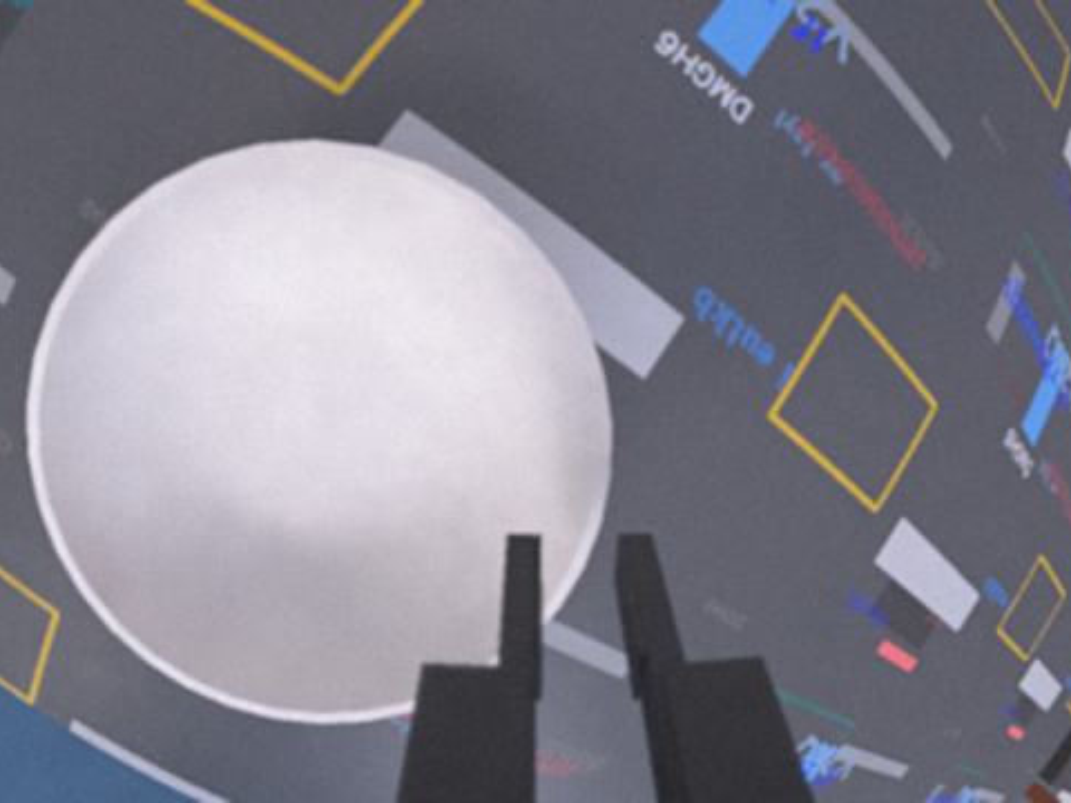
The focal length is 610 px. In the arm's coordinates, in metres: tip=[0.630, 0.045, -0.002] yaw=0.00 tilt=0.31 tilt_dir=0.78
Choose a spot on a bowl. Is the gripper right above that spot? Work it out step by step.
Bowl: at (315, 427)
Spot straight below the gripper: (554, 521)
Gap right in the picture ≈ -0.058 m
Gap up in the picture ≈ 0.020 m
Picture right, in the arm's axes = (cos(yaw), sin(yaw)) = (cos(0.00), sin(0.00)) = (1.000, 0.000)
Picture up, in the arm's axes = (-sin(yaw), cos(yaw)) = (0.000, 1.000)
Move = gap right × picture right + gap up × picture up = -0.058 × (1.000, 0.000) + 0.020 × (0.000, 1.000) = (-0.058, 0.020) m
Target = tip + move = (0.630, 0.045) + (-0.058, 0.020) = (0.572, 0.065) m
Distance to move = √((-0.058)² + 0.020²) = 0.061 m
Lined up (within 0.02 m)? 0.061 ≥ 0.02, so no
